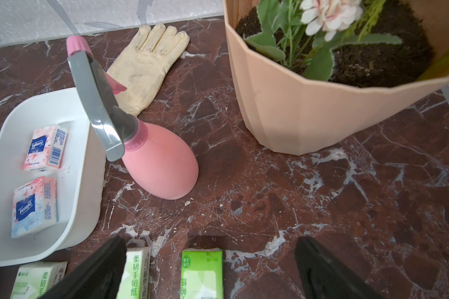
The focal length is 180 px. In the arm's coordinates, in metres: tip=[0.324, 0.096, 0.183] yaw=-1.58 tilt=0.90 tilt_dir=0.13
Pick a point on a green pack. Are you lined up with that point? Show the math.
Green pack: pixel (201, 269)
Spot straight below the gripper: (231, 233)
Gap right in the image: about -0.037 m
Gap up in the image: about -0.037 m
Image right, in the arm's axes = (cos(yaw), sin(yaw)) = (cos(-1.58), sin(-1.58)) = (-0.009, -1.000)
Image up, in the arm's axes = (-sin(yaw), cos(yaw)) = (1.000, -0.009)
Move = gap right * image right + gap up * image up = -0.037 * (-0.009, -1.000) + (-0.037) * (1.000, -0.009) = (-0.037, 0.037) m
New position = tip + move = (0.324, 0.096) + (-0.037, 0.037) = (0.287, 0.133) m
Length of the move = sqrt((-0.037)^2 + 0.037^2) = 0.052 m
Lined up (within 0.02 m)? 0.052 >= 0.02, so no
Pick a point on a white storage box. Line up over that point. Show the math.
White storage box: pixel (73, 228)
Spot straight below the gripper: (231, 233)
Gap right in the image: about -0.199 m
Gap up in the image: about 0.004 m
Image right, in the arm's axes = (cos(yaw), sin(yaw)) = (cos(-1.58), sin(-1.58)) = (-0.009, -1.000)
Image up, in the arm's axes = (-sin(yaw), cos(yaw)) = (1.000, -0.009)
Move = gap right * image right + gap up * image up = -0.199 * (-0.009, -1.000) + 0.004 * (1.000, -0.009) = (0.006, 0.199) m
New position = tip + move = (0.324, 0.096) + (0.006, 0.199) = (0.330, 0.295) m
Length of the move = sqrt(0.006^2 + 0.199^2) = 0.199 m
Lined up already (within 0.02 m)? 0.199 >= 0.02, so no
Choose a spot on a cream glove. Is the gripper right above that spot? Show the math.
Cream glove: pixel (140, 67)
Spot straight below the gripper: (231, 233)
Gap right in the image: about -0.185 m
Gap up in the image: about 0.301 m
Image right, in the arm's axes = (cos(yaw), sin(yaw)) = (cos(-1.58), sin(-1.58)) = (-0.009, -1.000)
Image up, in the arm's axes = (-sin(yaw), cos(yaw)) = (1.000, -0.009)
Move = gap right * image right + gap up * image up = -0.185 * (-0.009, -1.000) + 0.301 * (1.000, -0.009) = (0.303, 0.182) m
New position = tip + move = (0.324, 0.096) + (0.303, 0.182) = (0.627, 0.278) m
Length of the move = sqrt(0.303^2 + 0.182^2) = 0.353 m
Lined up (within 0.02 m)? 0.353 >= 0.02, so no
